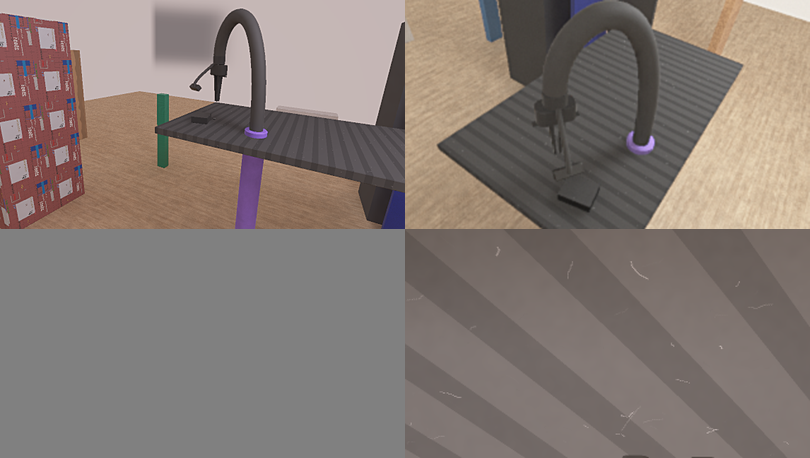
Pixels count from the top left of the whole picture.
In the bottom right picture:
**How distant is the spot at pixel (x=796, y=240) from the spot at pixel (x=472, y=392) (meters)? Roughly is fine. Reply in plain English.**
Estimated: 0.15 m.

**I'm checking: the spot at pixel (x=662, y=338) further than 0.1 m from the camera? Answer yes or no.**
yes

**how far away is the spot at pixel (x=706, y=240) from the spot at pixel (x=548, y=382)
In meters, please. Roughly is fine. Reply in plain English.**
0.10 m or so.

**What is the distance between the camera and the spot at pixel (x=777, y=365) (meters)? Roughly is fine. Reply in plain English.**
Its depth is about 0.21 m.

